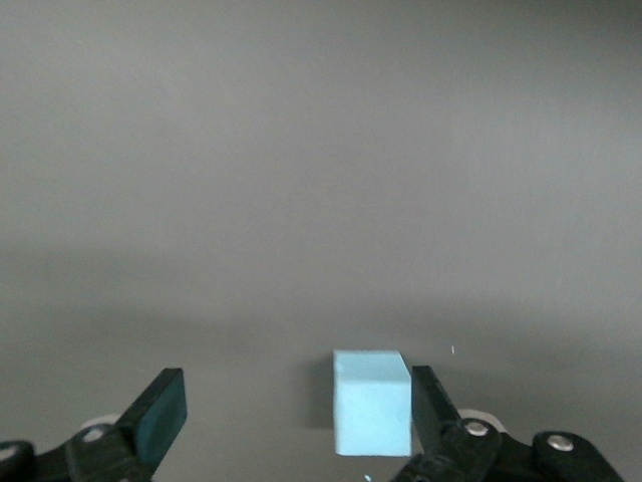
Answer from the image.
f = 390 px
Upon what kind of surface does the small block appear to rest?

The small block appears to rest on a plain grey surface.

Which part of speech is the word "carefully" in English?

An adverb

Would you say pixel x=534, y=430 lies more than 30 cm from where the camera is? Format: JSON

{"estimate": true}

Is the small pale sky-blue foam-like cube at pixel x=373, y=403 less than 10 cm out from the lens? Format: JSON

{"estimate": false}

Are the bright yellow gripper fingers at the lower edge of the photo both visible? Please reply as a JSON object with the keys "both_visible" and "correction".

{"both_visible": true, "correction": "The gripper fingers are black or very dark, not bright yellow."}

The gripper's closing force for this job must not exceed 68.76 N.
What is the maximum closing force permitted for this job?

The maximum permitted closing force is 68.76 N.

So how far away from us is pixel x=309, y=466 in this picture (cm)? A rough figure will do. Format: JSON

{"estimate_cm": 37}

I'd like the distance from the camera to pixel x=284, y=429. In cm, please. A rough figure will do. Format: JSON

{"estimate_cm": 36}

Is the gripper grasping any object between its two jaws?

No, the jaws are open and nothing is grasped between them.

